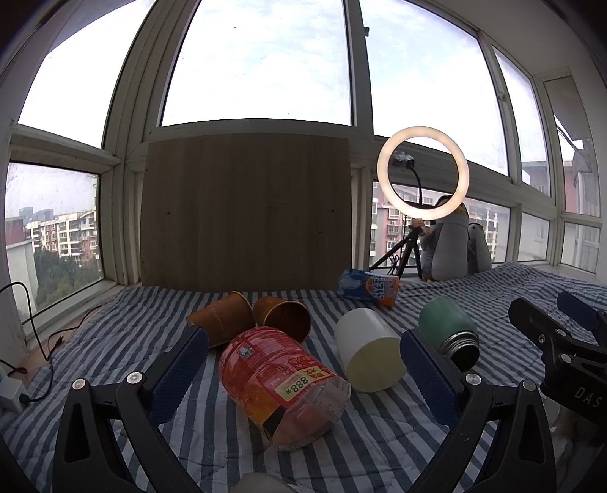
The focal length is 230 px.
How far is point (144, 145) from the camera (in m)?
0.491
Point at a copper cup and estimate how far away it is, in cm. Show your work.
Location: (287, 315)
Endpoints: (254, 304), (310, 326)
Span in pixels = √((310 − 254)² + (326 − 304)²) = 60 px
Real span ≈ 9.2 cm
Distance from the camera = focal length × real span / span in pixels = 230 × 9.2 / 60 = 35.3 cm
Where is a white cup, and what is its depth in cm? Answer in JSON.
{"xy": [367, 344], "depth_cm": 21.6}
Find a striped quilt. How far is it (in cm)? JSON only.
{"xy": [386, 435], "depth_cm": 15.9}
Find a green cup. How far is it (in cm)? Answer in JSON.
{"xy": [447, 327], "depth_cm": 25.2}
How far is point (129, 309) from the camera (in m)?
0.377
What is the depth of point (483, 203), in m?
0.793
